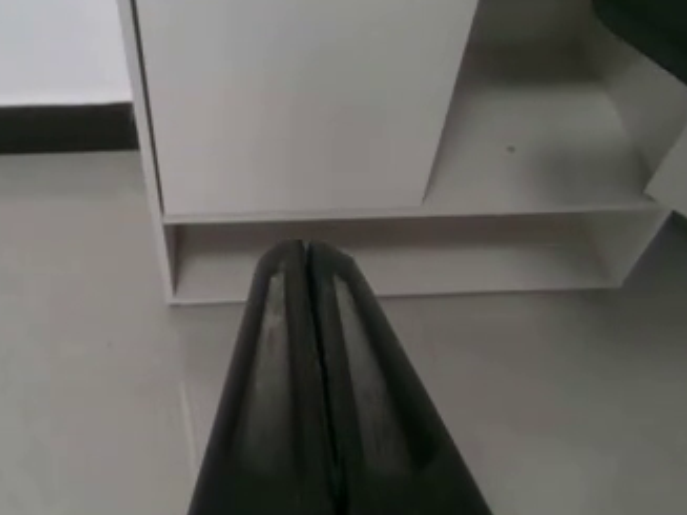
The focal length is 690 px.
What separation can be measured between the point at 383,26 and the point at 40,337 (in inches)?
14.97

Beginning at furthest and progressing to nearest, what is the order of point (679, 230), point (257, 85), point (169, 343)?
point (679, 230)
point (169, 343)
point (257, 85)

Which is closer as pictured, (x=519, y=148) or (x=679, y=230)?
(x=519, y=148)

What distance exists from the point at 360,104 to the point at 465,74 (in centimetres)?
22.3

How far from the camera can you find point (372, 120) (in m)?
0.48

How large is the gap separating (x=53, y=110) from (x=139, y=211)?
136 mm

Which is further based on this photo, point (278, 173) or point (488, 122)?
point (488, 122)

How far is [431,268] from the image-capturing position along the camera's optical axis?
0.66 m

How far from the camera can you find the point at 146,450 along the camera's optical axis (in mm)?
518

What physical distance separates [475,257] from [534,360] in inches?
4.31

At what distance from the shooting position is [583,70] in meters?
0.67

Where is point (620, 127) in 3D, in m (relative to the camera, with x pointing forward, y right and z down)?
(0.628, 0.233, -0.111)

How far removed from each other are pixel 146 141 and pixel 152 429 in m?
0.23

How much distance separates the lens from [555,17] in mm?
678

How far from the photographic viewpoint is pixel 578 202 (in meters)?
0.57

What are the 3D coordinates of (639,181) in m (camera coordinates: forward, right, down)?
(0.591, 0.234, -0.060)

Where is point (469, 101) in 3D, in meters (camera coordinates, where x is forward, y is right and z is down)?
(0.635, 0.108, -0.137)

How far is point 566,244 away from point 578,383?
0.466ft

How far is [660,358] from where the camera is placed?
643 millimetres

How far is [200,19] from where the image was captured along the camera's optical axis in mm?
402

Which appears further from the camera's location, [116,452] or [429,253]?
[429,253]

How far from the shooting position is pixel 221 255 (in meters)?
0.63

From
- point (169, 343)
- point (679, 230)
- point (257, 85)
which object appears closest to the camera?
point (257, 85)
